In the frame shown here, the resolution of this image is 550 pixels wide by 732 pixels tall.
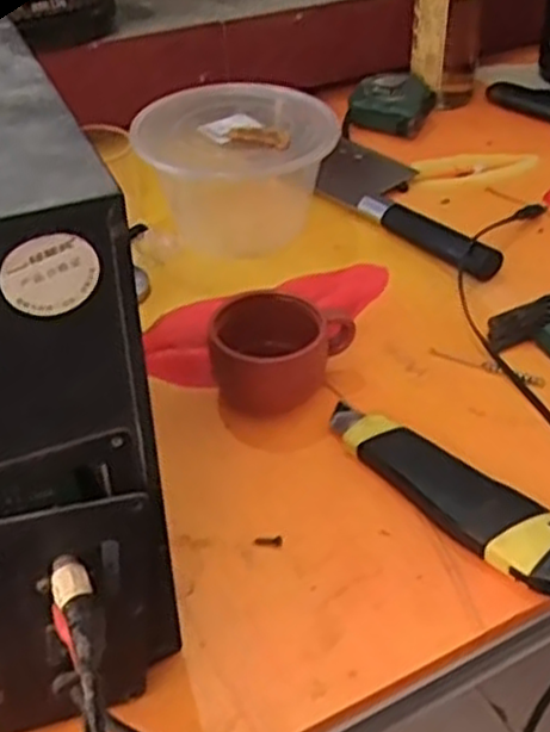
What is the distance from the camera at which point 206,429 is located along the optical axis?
48.5cm

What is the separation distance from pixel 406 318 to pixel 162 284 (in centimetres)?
16.4

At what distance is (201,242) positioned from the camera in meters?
0.628

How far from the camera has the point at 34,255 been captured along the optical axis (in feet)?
0.813

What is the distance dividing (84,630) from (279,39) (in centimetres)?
58.1

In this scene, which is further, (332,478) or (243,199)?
(243,199)

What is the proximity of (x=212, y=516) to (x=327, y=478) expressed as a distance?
0.063 m

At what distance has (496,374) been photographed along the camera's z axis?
20.14 inches

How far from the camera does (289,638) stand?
390 mm

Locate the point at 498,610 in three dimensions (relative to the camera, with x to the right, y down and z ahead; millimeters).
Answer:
(100, 110, 395)

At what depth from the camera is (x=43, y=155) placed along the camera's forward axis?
0.263 m

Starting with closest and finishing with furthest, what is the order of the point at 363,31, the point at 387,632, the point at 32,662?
the point at 32,662 < the point at 387,632 < the point at 363,31

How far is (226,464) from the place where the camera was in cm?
46.8

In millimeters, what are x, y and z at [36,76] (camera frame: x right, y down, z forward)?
(-84, -102, 308)

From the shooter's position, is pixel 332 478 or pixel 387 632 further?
pixel 332 478

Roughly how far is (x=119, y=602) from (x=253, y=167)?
361 millimetres

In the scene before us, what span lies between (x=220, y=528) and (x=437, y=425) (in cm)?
13.6

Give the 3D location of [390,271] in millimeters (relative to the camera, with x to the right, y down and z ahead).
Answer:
(80, -65, 597)

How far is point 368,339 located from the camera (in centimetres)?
53.7

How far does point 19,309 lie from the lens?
0.255 meters

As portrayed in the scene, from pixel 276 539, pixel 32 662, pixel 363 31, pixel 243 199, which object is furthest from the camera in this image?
pixel 363 31

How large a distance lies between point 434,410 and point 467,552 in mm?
100

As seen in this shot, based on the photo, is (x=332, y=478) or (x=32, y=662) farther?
(x=332, y=478)
